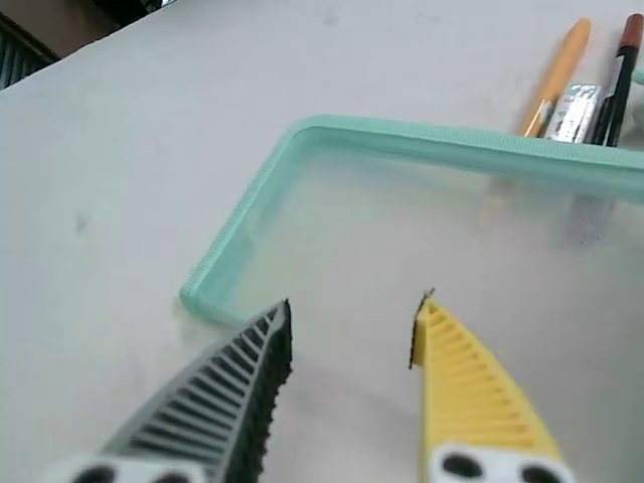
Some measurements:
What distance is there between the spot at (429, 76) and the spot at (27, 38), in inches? 34.9
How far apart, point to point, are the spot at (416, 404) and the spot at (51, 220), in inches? 10.6
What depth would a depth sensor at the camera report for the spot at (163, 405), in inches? 3.6
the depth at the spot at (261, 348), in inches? 4.4
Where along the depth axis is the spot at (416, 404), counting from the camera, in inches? 7.3
